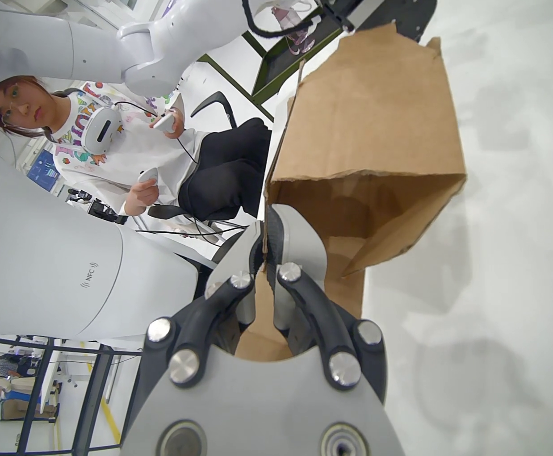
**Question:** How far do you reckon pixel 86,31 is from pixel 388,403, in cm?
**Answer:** 59.1 cm

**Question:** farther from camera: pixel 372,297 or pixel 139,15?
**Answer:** pixel 139,15

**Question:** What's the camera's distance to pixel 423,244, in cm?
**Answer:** 19.1 cm

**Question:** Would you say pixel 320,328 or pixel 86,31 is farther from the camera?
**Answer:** pixel 86,31

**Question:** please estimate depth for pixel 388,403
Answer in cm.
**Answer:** 17.4 cm

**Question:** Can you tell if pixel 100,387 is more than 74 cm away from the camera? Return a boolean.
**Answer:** true

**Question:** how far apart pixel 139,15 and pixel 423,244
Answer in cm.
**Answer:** 612.5 cm

